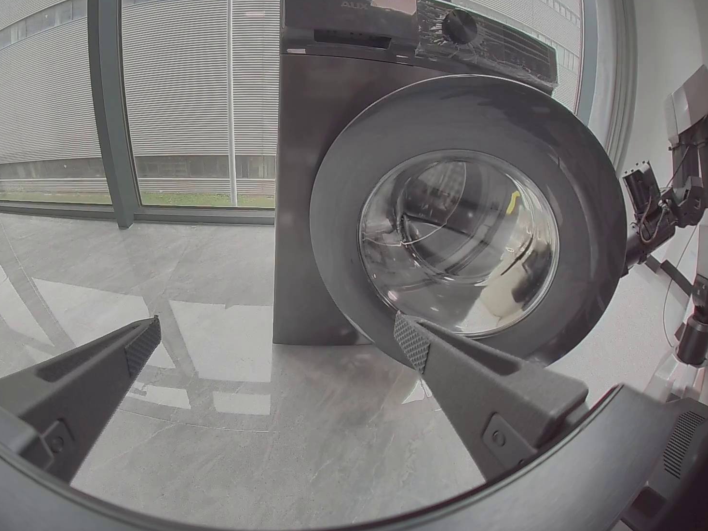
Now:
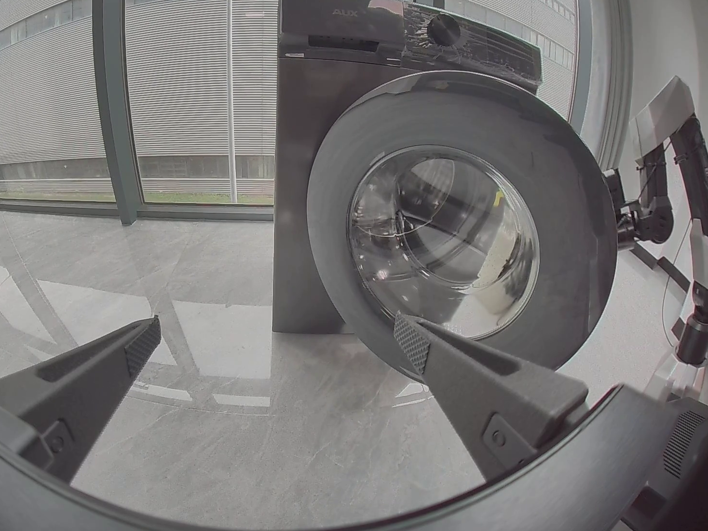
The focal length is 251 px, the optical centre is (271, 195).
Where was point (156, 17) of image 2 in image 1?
[153, 16]
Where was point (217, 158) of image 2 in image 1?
[217, 158]
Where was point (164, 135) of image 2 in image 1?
[162, 134]
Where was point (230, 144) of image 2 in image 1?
[230, 144]
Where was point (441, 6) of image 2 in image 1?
[452, 3]
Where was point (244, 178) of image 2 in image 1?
[245, 178]
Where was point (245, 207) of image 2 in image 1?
[245, 209]
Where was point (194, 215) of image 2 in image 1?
[193, 218]
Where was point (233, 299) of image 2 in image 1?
[233, 307]
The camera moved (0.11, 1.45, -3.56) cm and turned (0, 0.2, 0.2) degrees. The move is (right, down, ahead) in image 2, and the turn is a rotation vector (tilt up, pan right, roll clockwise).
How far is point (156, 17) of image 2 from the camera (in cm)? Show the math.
In image 1: (153, 16)
Lens distortion: too large to triangulate
Depth ≈ 95.9 cm
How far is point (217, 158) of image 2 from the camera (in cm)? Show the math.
In image 1: (217, 158)
Lens distortion: small
Corrected for the turn = (217, 158) rotated by (0, -0.2, -0.2) degrees = (216, 158)
Disparity in x = 216 − 217 = -1 px, too small to triangulate
Depth ≈ 124.3 cm
